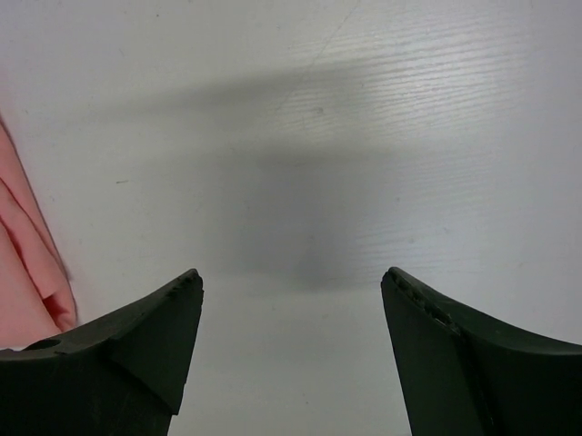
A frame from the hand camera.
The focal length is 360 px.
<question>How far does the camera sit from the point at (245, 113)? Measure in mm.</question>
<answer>It's 230 mm away.</answer>
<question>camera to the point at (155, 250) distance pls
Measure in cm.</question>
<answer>It's about 27.1 cm away.</answer>
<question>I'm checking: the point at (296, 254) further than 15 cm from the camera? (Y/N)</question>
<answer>Y</answer>
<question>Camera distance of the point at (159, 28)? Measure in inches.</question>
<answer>It's 8.7 in away.</answer>
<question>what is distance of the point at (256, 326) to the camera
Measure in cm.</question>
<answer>Somewhere near 28.4 cm.</answer>
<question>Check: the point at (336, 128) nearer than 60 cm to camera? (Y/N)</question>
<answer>Y</answer>
